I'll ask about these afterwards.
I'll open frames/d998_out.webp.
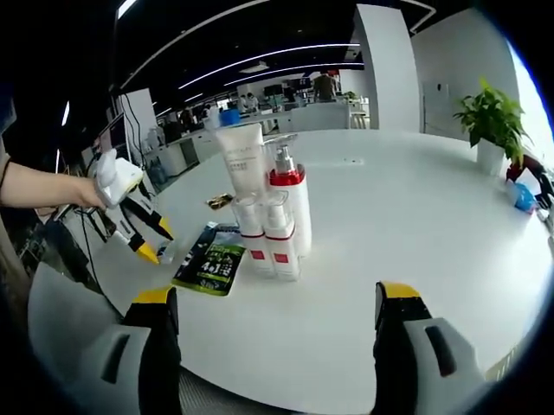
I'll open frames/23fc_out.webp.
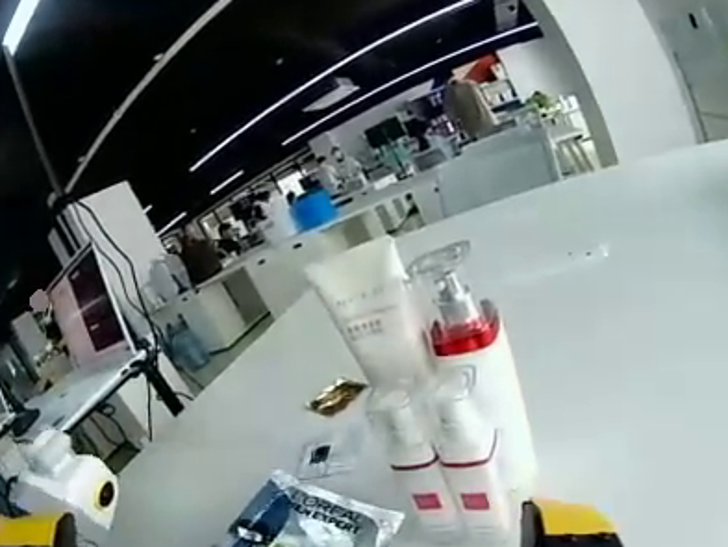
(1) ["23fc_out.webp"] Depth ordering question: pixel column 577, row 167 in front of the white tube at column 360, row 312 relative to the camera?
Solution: nope
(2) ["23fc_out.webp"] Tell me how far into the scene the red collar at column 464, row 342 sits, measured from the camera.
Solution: From the lens, the red collar at column 464, row 342 is about 19.9 cm away.
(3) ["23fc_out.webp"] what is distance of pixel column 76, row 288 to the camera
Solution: The camera is separated from pixel column 76, row 288 by 64.7 cm.
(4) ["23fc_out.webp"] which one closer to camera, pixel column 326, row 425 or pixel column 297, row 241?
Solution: Comparing how far pixel column 326, row 425 and pixel column 297, row 241 are from the camera, the nearer is pixel column 326, row 425.
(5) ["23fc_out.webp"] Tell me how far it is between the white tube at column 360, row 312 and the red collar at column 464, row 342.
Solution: The white tube at column 360, row 312 and the red collar at column 464, row 342 sit about 6.2 cm from each other.
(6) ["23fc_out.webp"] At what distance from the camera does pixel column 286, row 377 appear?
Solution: The depth of pixel column 286, row 377 is 58.2 cm.
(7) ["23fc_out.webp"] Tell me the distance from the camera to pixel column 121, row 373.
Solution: Looking through the camera, pixel column 121, row 373 is about 56.9 cm away.
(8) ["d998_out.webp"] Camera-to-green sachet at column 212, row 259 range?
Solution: The camera is separated from the green sachet at column 212, row 259 by 27.5 cm.
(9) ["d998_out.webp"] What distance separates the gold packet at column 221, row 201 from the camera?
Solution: The depth at the gold packet at column 221, row 201 is 45.3 cm.
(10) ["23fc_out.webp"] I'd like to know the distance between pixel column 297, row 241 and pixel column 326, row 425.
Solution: distance from pixel column 297, row 241 to pixel column 326, row 425 is roughly 254.6 cm
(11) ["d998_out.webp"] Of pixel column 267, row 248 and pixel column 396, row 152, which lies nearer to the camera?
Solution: Of pixel column 267, row 248 and pixel column 396, row 152, nearest the camera position is pixel column 267, row 248.
